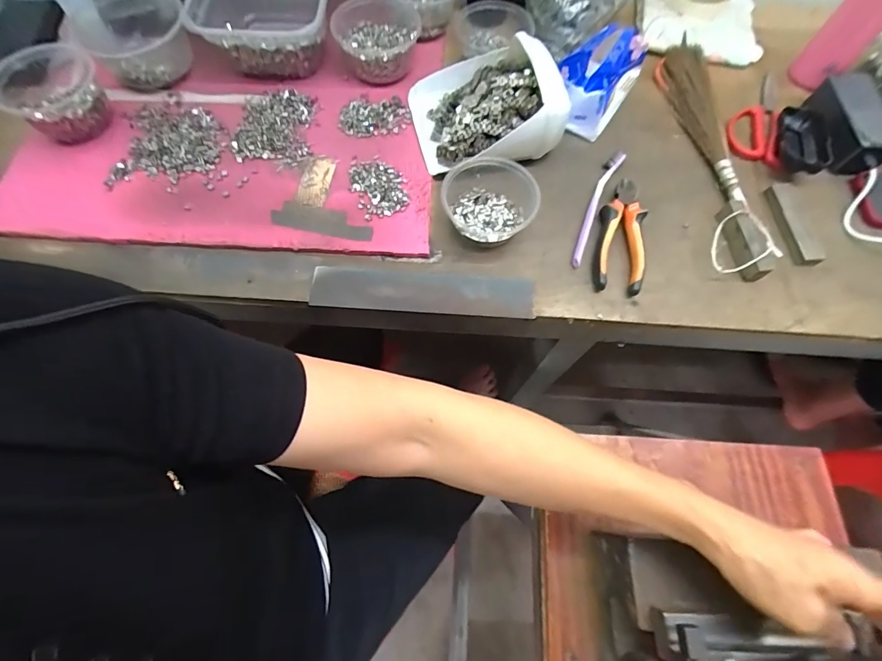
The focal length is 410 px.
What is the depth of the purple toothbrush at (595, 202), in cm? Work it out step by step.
Edge pixels: (619, 151), (571, 265)
Physical span across the line of sight: about 15.2 cm
Apparent span = sqrt((619 - 571)^2 + (265 - 151)^2) = 124 px
Depth = focal length * physical span / apparent span = 410 * 15.2 / 124 = 50.3 cm
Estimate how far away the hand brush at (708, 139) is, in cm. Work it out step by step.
Edge pixels: (666, 51), (755, 279)
Physical span across the line of sight: about 32.3 cm
Apparent span = sqrt((755 - 666)^2 + (279 - 51)^2) = 245 px
Depth = focal length * physical span / apparent span = 410 * 32.3 / 245 = 54.1 cm
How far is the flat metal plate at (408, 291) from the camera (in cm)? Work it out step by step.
Edge pixels: (310, 284), (534, 298)
Physical span across the line of sight: about 25.2 cm
Apparent span = sqrt((534 - 310)^2 + (298 - 284)^2) = 224 px
Depth = focal length * physical span / apparent span = 410 * 25.2 / 224 = 46.1 cm
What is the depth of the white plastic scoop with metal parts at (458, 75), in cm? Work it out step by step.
Edge pixels: (419, 147), (563, 78)
Physical span across the line of sight: about 19.9 cm
Apparent span = sqrt((563 - 419)^2 + (147 - 78)^2) = 160 px
Depth = focal length * physical span / apparent span = 410 * 19.9 / 160 = 51.0 cm
